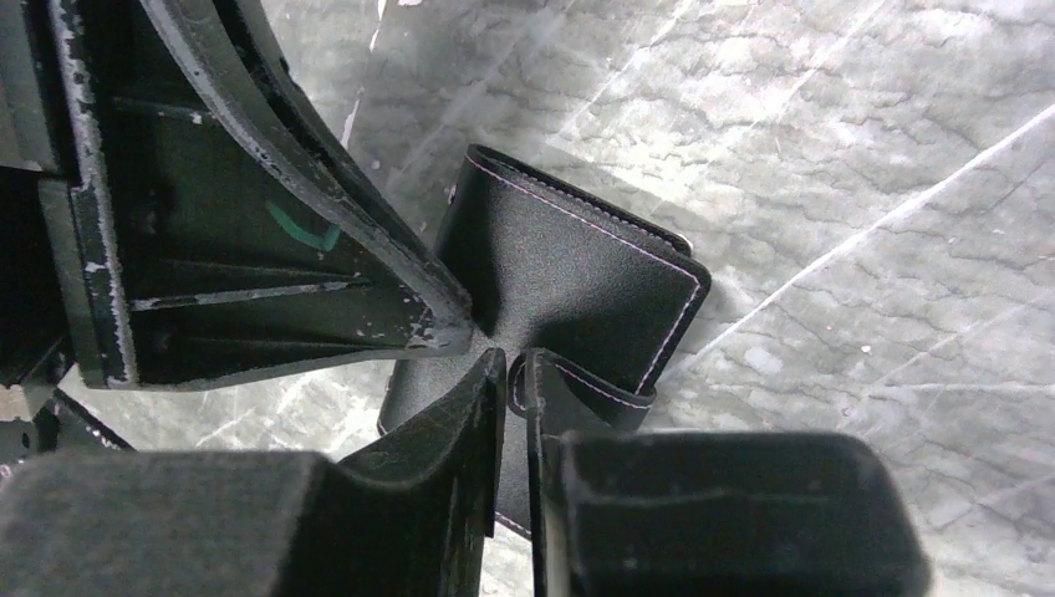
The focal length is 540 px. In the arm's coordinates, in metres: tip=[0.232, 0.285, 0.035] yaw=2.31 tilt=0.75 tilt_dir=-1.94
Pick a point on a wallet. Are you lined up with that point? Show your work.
Wallet: at (584, 280)
Spot straight below the gripper: (553, 336)
Offset right in the image ≈ 0.015 m
Offset up in the image ≈ 0.023 m
Image right, in the arm's axes = (cos(yaw), sin(yaw)) = (cos(2.31), sin(2.31)) = (-0.674, 0.739)
Image up, in the arm's axes = (-sin(yaw), cos(yaw)) = (-0.739, -0.674)
Move = offset right × image right + offset up × image up = 0.015 × (-0.674, 0.739) + 0.023 × (-0.739, -0.674) = (-0.027, -0.004) m
Goal = tip + move = (0.232, 0.285) + (-0.027, -0.004) = (0.205, 0.281) m
Distance to move = √((-0.027)² + (-0.004)²) = 0.027 m
Lined up (within 0.02 m)? 0.027 ≥ 0.02, so no
